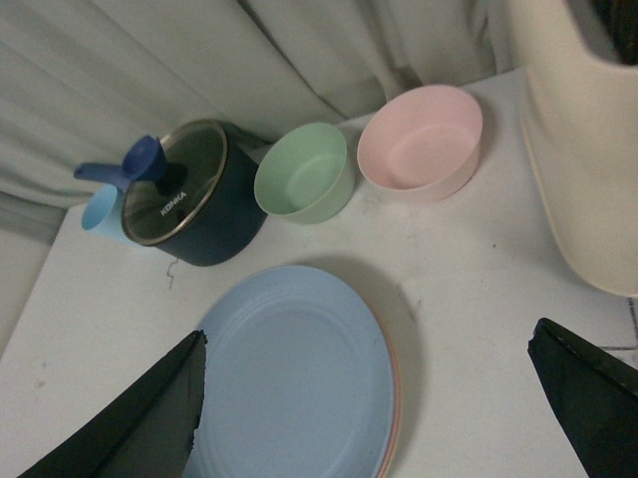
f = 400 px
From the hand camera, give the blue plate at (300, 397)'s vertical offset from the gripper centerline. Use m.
Down by 0.23 m.

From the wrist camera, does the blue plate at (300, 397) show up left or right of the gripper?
Left.

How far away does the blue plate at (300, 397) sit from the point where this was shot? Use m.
About 0.36 m.

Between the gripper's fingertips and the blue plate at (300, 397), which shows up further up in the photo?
The gripper's fingertips.

